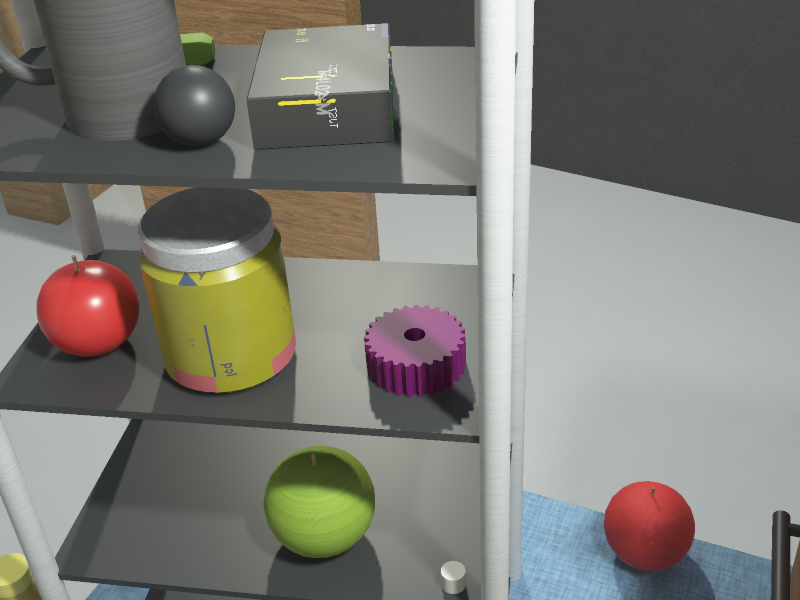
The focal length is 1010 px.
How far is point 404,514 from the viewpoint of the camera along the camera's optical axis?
0.713 metres

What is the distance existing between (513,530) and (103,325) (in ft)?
1.280

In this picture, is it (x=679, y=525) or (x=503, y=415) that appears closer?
(x=503, y=415)

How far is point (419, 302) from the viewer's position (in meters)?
0.656

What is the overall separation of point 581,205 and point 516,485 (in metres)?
2.388

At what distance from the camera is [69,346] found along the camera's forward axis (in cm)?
60.2

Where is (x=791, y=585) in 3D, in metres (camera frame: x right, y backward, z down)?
(0.306, -0.787, 0.223)

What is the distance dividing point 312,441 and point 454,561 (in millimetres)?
170

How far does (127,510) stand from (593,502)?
1.521 metres

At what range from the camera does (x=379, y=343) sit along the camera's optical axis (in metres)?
0.585

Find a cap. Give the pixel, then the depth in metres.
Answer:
[453, 577], 0.649 metres

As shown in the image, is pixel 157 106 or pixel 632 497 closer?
pixel 157 106

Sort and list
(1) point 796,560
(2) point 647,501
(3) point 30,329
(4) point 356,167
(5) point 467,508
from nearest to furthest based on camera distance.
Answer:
(4) point 356,167, (5) point 467,508, (1) point 796,560, (2) point 647,501, (3) point 30,329

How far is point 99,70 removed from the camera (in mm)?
498

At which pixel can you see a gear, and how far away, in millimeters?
(415, 350), 577 millimeters

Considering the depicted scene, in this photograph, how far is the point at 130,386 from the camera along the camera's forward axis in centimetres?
60.1

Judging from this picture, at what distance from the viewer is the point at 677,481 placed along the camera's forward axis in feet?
7.014

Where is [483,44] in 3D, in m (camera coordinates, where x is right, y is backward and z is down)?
(0.034, -0.414, -0.105)

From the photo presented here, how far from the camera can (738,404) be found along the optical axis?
91.47 inches
